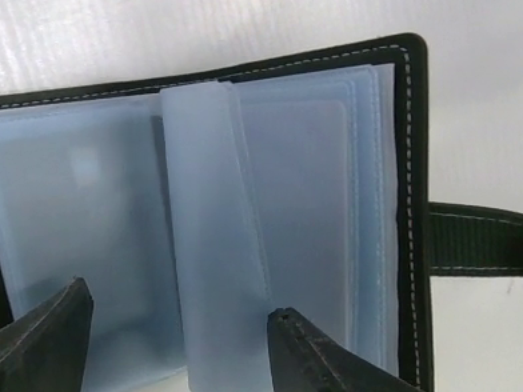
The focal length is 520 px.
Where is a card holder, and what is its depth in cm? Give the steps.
Pixel: (68, 182)
Endpoints: (175, 77), (191, 386)
Size in the image = sqrt((191 - 175)^2 + (386 - 77)^2) = 309 px
True size ≈ 10.1 cm
Distance from the camera = focal length * true size / size in the image = 520 * 10.1 / 309 = 17.0 cm
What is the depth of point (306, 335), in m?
0.113
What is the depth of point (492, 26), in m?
0.220
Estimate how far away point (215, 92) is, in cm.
15.1
